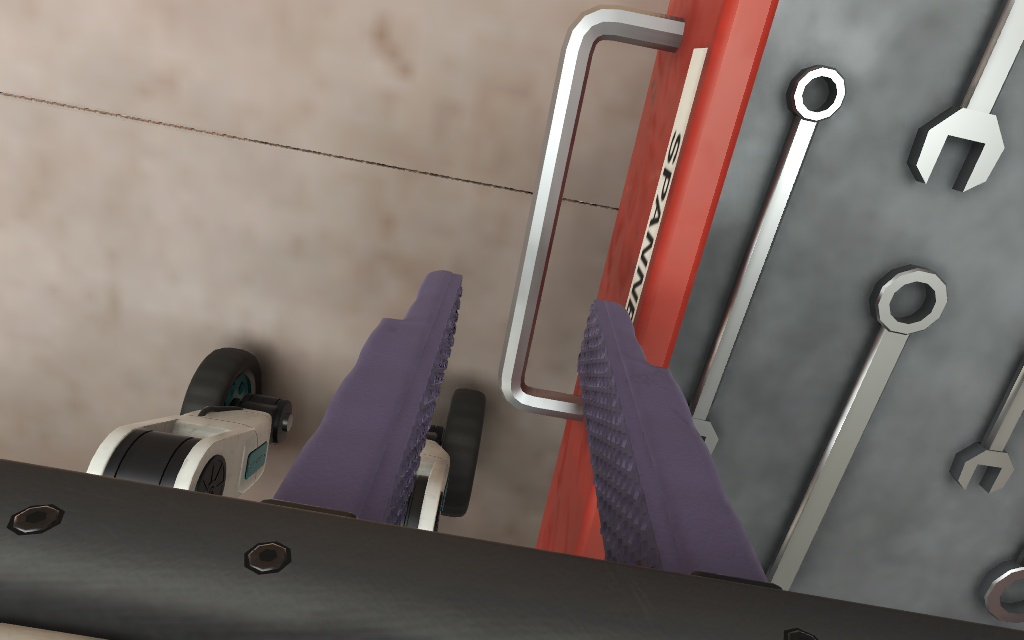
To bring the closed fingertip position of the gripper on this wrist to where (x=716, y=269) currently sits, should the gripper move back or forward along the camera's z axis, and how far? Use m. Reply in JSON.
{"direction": "forward", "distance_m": 0.100}

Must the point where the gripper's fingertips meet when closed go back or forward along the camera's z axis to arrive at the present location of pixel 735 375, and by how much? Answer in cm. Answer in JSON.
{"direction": "forward", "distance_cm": 12.0}

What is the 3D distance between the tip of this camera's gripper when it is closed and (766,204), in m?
0.147

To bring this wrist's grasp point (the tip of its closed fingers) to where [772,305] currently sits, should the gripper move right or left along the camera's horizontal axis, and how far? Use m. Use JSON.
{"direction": "right", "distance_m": 0.122}

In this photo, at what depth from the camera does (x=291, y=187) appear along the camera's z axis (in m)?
1.041

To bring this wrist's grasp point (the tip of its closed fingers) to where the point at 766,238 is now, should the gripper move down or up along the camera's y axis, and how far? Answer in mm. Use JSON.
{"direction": "up", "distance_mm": 37}

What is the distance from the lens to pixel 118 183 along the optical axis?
1.045m

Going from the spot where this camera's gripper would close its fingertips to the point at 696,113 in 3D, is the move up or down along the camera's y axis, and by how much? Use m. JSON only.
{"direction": "up", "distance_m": 0.064}

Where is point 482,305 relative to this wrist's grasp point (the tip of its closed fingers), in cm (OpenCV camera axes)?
(-5.3, -2.5, 90.0)

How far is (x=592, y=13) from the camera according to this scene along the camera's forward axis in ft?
0.775

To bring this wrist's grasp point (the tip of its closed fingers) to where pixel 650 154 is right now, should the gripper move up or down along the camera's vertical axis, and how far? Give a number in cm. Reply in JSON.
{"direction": "up", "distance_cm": 6.5}

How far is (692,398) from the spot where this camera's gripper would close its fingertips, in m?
0.155

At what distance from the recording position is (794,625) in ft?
0.242

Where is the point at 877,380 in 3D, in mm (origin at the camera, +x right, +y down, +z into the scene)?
(178, 30, 320)

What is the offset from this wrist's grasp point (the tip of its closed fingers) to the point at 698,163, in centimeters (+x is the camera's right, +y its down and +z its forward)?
(5.5, -4.9, -0.4)

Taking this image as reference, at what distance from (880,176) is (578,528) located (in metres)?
0.203

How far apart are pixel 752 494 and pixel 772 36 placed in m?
0.228

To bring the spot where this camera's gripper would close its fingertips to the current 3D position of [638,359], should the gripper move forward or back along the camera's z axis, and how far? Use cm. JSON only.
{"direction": "back", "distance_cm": 4.4}

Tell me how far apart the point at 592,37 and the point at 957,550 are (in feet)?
1.123

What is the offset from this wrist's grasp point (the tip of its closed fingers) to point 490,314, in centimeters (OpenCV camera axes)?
(-4.0, -1.0, 90.5)
